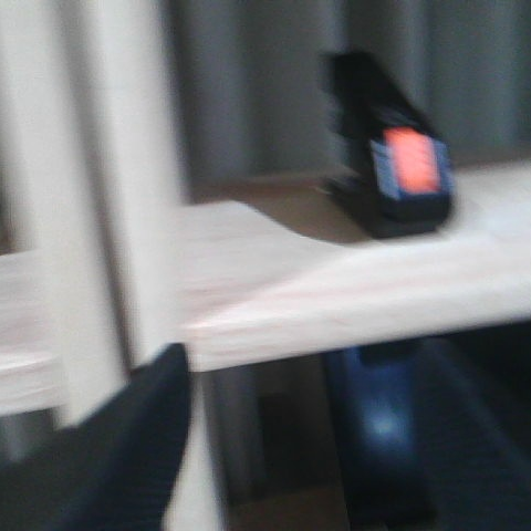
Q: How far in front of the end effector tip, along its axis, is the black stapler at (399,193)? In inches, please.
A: 5.8
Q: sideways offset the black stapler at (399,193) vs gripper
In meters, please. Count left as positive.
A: -0.047
